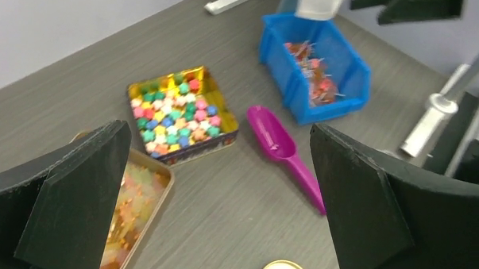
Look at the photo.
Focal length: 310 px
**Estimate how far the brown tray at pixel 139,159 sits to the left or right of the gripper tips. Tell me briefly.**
Approximately 14.0 cm left.

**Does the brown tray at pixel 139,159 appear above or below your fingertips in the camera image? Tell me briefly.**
The brown tray at pixel 139,159 appears below the fingertips in the camera image.

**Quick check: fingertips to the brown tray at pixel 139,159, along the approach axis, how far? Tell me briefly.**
16.6 cm ahead.

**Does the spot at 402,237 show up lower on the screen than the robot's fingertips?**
Yes.

